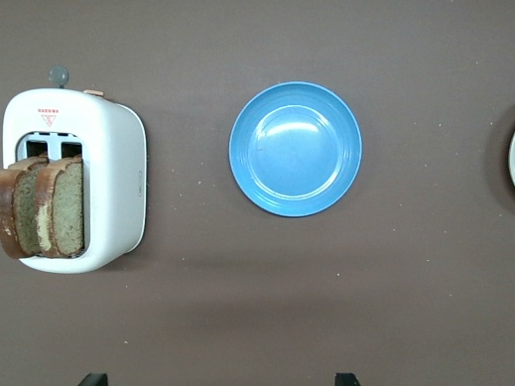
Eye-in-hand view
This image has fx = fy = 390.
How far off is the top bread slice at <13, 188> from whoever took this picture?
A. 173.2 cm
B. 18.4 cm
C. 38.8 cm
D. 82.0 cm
C
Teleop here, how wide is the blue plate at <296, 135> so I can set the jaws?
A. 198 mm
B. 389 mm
A
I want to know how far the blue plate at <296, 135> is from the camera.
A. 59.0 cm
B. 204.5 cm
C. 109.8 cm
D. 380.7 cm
A
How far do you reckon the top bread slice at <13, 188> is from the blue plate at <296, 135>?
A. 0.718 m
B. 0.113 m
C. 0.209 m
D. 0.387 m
D
